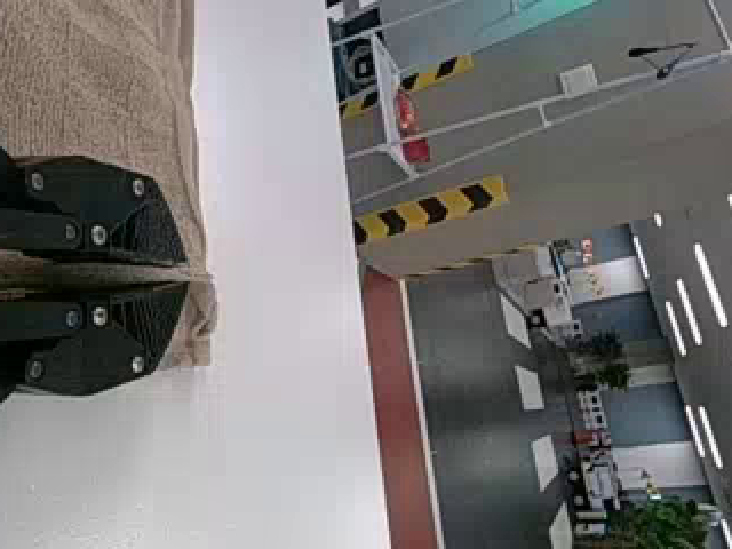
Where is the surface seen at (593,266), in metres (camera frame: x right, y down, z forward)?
(5.225, -0.186, 11.529)

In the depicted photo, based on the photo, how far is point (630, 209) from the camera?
232.5 cm

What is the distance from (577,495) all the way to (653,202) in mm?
7345

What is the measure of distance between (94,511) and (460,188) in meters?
1.997

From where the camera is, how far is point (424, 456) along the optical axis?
8.887 ft

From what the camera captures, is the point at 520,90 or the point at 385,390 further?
the point at 385,390

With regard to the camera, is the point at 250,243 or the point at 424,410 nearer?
the point at 250,243

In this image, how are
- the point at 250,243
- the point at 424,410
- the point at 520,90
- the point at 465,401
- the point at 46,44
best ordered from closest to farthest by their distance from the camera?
the point at 46,44
the point at 250,243
the point at 520,90
the point at 424,410
the point at 465,401

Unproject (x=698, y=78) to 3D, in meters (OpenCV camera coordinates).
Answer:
(1.168, -0.688, 1.758)

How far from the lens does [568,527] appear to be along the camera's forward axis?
22.492 ft

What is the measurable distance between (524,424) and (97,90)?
609.4 cm

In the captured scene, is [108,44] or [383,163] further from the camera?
[383,163]

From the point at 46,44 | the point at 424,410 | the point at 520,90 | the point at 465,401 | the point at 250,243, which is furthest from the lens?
the point at 465,401

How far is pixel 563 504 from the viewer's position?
690.6 cm

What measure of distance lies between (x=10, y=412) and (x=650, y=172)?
225.9cm

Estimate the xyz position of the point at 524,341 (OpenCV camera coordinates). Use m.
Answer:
(2.320, 0.987, 7.332)

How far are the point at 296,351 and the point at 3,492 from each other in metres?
0.183

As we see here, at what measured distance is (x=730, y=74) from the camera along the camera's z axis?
171.7 centimetres

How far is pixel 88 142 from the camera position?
208 millimetres

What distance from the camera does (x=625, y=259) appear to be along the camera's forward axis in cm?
1132.8

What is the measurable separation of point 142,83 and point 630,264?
12628 millimetres

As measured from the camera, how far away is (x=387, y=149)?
1.845 m

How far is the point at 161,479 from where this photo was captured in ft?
0.700
